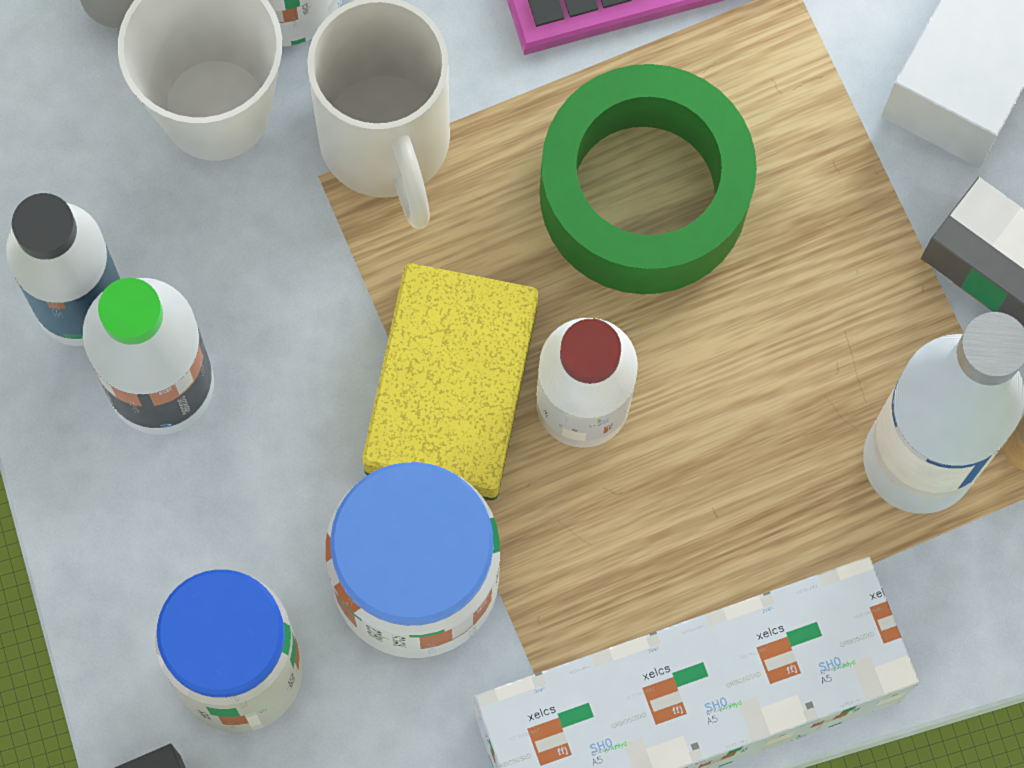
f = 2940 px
the cup at pixel x=203, y=70 distance to camera - 159 centimetres
true distance the cup at pixel x=203, y=70 to the bottle at pixel x=585, y=382 - 30 centimetres
camera range to the bottle at pixel x=585, y=382 - 145 centimetres
lens-to-spot at x=23, y=36 distance - 160 centimetres
the sponge at pixel x=452, y=375 depth - 152 centimetres
the spot at x=229, y=16 distance to camera - 154 centimetres
